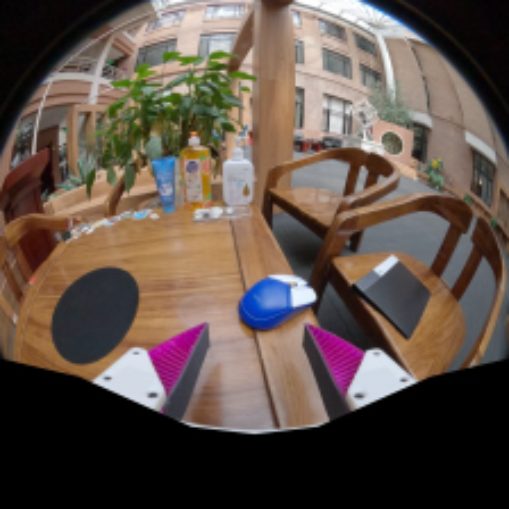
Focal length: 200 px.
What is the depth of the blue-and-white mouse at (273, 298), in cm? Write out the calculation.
Physical size ≈ 5.4 cm
Endpoints: (263, 281), (285, 318)
Size in pixels = √((285 - 263)² + (318 - 281)²) = 43 px
Distance from the camera = focal length × physical size / size in pixels = 200 × 5.4 / 43 = 25.1 cm
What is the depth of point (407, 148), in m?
4.991
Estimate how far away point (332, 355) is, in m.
0.105
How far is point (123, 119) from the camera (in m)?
0.556
